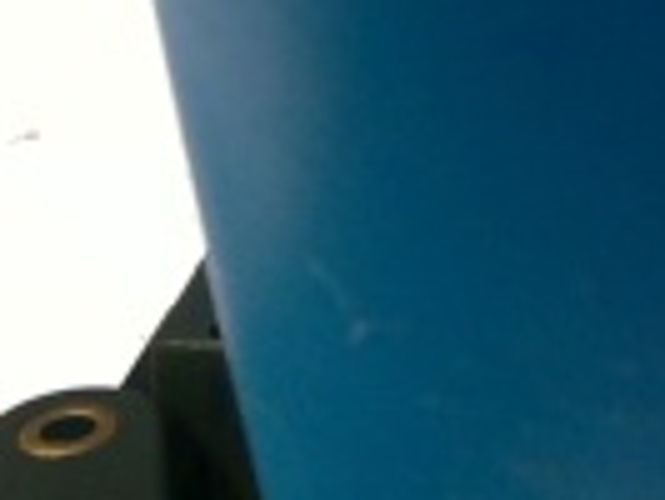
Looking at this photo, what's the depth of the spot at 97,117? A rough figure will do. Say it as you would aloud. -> ten inches
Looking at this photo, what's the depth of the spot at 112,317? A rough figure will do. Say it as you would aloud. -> eight inches
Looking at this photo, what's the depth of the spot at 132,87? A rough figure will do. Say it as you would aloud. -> ten inches
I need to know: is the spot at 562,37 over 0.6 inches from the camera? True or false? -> true
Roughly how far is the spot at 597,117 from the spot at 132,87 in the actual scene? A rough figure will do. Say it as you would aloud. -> nine inches
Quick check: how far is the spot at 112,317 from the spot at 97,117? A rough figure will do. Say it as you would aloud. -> two inches
